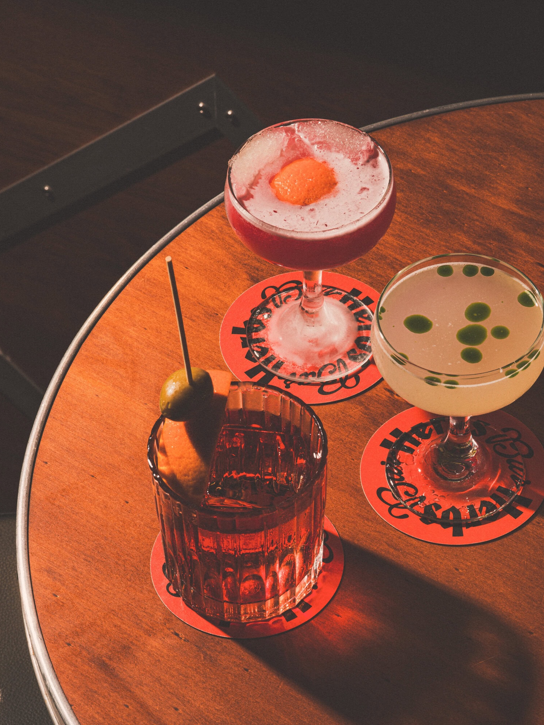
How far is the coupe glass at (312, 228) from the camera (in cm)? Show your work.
Edges: (297, 120), (340, 379)
Real size ≈ 13.3 cm
Apparent size = √((340 − 297)² + (379 − 120)²) = 263 px
Focal length ≈ 3080 px
Depth = focal length × real size / apparent size = 3080 × 13.3 / 263 = 155.8 cm
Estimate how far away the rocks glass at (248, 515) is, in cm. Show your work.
Edges: (238, 381), (236, 622)
Real size ≈ 11.5 cm
Apparent size = √((238 − 236)² + (622 − 381)²) = 241 px
Depth = focal length × real size / apparent size = 3080 × 11.5 / 241 = 147.0 cm
